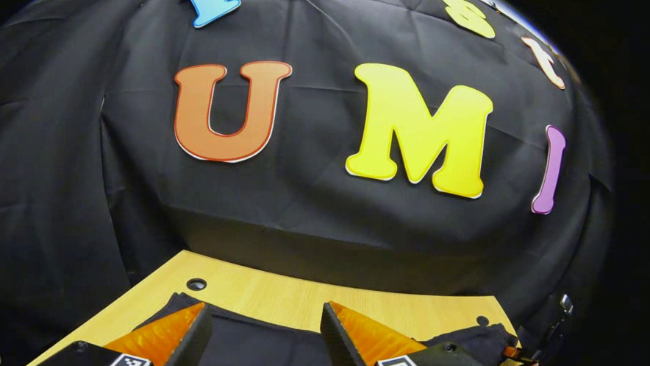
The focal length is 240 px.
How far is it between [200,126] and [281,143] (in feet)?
0.741

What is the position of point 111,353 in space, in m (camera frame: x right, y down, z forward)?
(-0.078, 0.072, 0.037)

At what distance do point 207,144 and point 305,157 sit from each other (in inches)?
9.95

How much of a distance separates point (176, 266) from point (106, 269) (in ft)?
1.006

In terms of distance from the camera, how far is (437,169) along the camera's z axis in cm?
50.8

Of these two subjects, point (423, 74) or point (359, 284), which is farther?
point (359, 284)

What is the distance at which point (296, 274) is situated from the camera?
2.002ft

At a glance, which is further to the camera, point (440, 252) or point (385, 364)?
point (440, 252)

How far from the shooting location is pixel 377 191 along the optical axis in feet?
1.729

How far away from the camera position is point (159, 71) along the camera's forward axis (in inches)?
19.85

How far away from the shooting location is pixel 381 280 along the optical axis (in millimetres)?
596

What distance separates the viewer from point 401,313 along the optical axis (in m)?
0.520

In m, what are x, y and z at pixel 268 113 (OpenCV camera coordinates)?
(-0.125, -0.189, 0.518)

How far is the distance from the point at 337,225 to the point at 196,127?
0.456 meters

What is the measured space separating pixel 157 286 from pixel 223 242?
9.25 inches

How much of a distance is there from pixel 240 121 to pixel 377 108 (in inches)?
12.55

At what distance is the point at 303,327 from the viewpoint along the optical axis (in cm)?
42.2

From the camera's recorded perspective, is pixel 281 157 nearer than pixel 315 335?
No

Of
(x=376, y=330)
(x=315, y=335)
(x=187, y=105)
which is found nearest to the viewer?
(x=376, y=330)

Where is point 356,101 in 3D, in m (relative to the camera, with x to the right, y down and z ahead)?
(0.076, -0.204, 0.496)

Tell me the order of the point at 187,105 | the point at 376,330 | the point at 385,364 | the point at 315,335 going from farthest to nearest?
the point at 187,105
the point at 315,335
the point at 376,330
the point at 385,364

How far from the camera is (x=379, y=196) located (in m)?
0.528

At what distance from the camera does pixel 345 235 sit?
1.792ft
